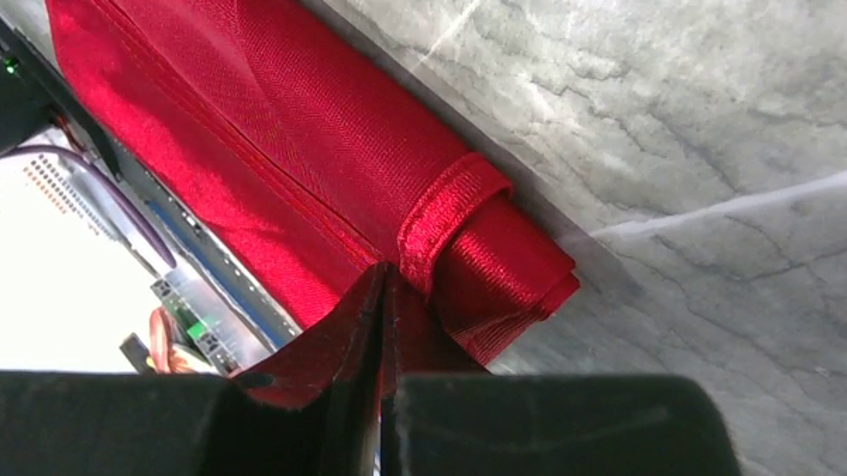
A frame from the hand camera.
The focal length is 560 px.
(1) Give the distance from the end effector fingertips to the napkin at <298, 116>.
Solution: about 2.2 inches
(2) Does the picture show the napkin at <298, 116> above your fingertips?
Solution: yes
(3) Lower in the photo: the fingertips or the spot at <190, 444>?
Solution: the spot at <190, 444>
